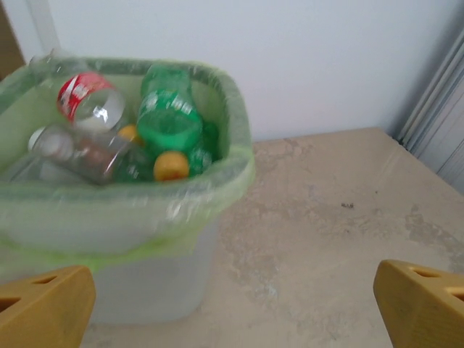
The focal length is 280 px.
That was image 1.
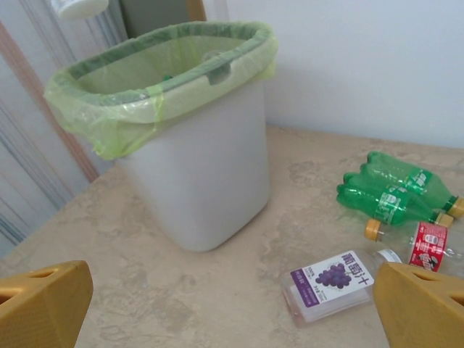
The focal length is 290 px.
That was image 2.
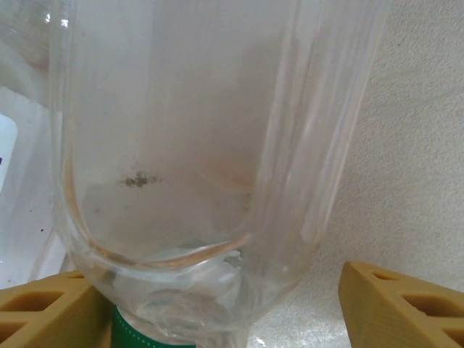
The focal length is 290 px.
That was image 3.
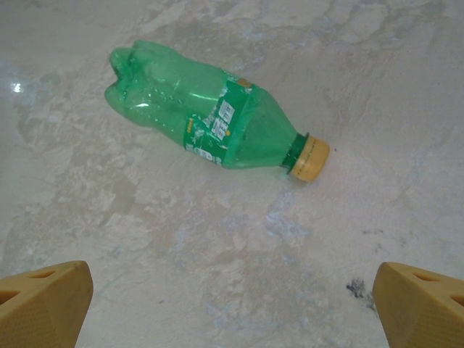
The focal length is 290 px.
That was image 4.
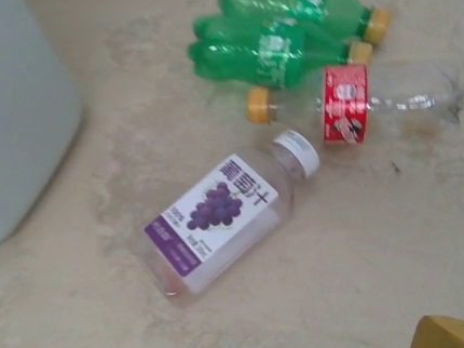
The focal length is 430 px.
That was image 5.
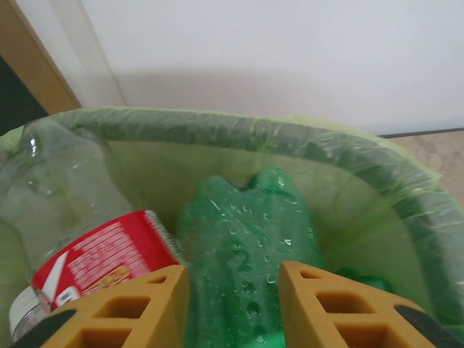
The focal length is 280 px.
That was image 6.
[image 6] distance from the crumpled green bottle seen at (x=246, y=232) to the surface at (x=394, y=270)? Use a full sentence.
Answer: Between the crumpled green bottle seen at (x=246, y=232) and the surface at (x=394, y=270), the distance is 0.09 m.
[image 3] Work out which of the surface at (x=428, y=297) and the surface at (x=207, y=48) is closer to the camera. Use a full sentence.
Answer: For the surface at (x=428, y=297) versus the surface at (x=207, y=48), closer to the camera is the surface at (x=428, y=297).
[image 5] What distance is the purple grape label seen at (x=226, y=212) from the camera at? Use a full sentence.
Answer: The purple grape label seen at (x=226, y=212) is at a depth of 0.31 m.
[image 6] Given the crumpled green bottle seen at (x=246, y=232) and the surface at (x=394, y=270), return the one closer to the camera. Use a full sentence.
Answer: Weighing the crumpled green bottle seen at (x=246, y=232) against the surface at (x=394, y=270) for camera distance, the nearer is the crumpled green bottle seen at (x=246, y=232).
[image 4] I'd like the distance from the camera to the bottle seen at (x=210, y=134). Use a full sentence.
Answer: Looking through the camera, the bottle seen at (x=210, y=134) is about 0.18 m away.
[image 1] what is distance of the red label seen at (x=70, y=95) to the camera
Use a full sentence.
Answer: Judging by eye, the red label seen at (x=70, y=95) is 0.29 m from the camera.
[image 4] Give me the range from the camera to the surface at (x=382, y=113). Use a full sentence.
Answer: In camera coordinates, the surface at (x=382, y=113) has a depth of 0.21 m.
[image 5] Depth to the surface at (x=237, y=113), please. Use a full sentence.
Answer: The depth of the surface at (x=237, y=113) is 0.41 m.
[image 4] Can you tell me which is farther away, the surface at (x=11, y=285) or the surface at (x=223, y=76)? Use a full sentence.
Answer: Between the surface at (x=223, y=76) and the surface at (x=11, y=285), the one that lies farther from the camera is the surface at (x=223, y=76).
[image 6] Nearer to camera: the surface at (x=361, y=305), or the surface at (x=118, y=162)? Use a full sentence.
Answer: From the camera's viewpoint, the closer of the surface at (x=361, y=305) and the surface at (x=118, y=162) is the surface at (x=361, y=305).
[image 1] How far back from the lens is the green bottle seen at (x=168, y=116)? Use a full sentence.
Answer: The green bottle seen at (x=168, y=116) is at a depth of 0.27 m.
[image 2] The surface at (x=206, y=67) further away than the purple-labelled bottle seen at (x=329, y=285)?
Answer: no
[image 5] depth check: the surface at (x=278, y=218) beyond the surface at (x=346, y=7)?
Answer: no
